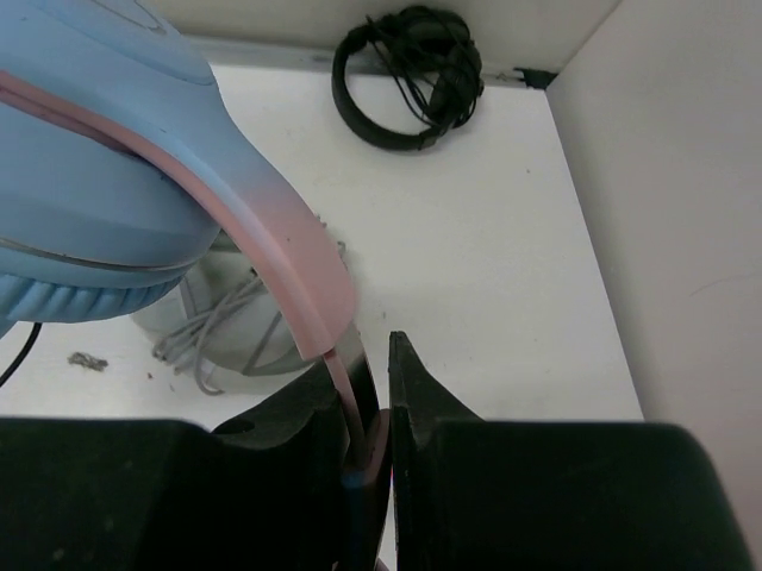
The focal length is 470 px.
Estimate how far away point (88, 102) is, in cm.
7.4
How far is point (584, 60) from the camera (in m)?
0.612
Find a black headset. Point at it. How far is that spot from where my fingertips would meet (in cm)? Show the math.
Where the fingertips would meet: at (372, 342), depth ≈ 14.9 cm
Black headset: at (424, 41), depth ≈ 52.8 cm
Ahead = object depth - fingertip depth = 52.8 - 14.9 = 37.9 cm
Right of the fingertips ≈ 4.3 cm
Down from the fingertips ≈ -29.3 cm
Distance = sqrt(ahead^2 + right^2 + down^2) = sqrt(37.9^2 + 4.3^2 + (-29.3)^2) = 48.1 cm
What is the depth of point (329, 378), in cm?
10.2
